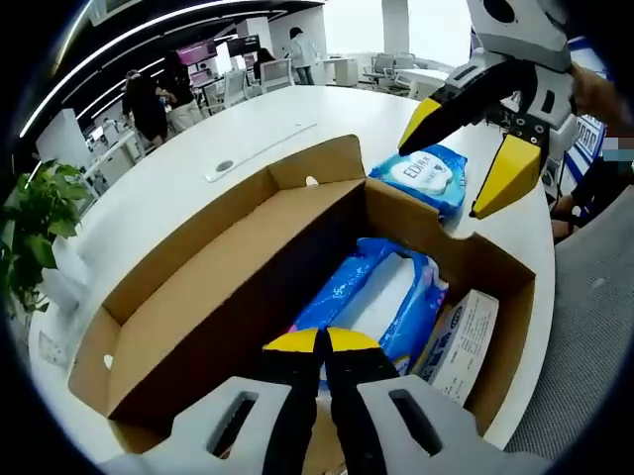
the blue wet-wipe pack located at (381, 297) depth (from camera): 130 millimetres
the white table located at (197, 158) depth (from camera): 433 millimetres
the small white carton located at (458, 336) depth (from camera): 98 millimetres
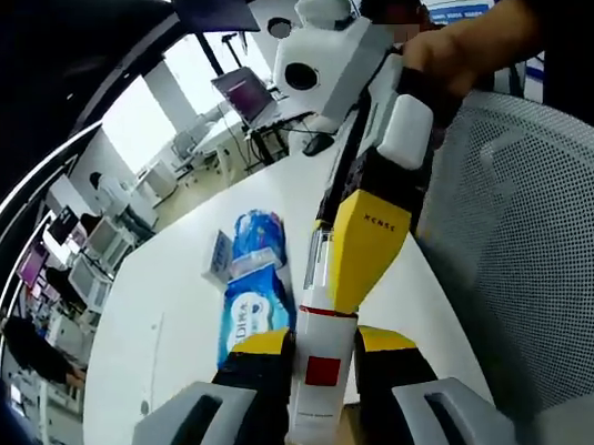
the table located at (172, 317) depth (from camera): 458 millimetres
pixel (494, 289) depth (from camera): 169 millimetres
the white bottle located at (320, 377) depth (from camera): 93 millimetres
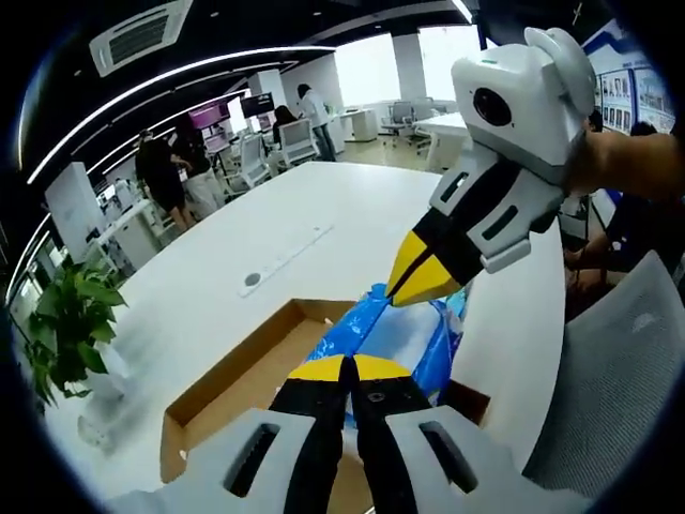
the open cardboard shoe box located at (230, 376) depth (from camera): 268 millimetres
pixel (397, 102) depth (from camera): 3726 millimetres
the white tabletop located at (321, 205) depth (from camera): 698 millimetres
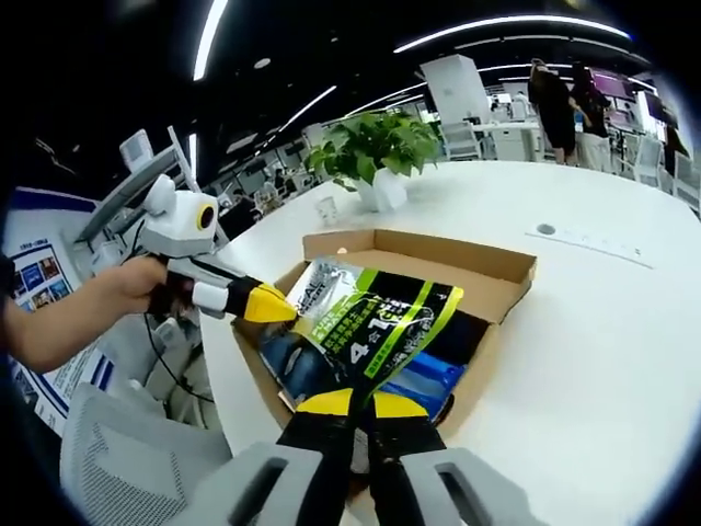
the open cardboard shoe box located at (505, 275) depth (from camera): 262 millimetres
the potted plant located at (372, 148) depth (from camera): 517 millimetres
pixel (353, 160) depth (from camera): 545 millimetres
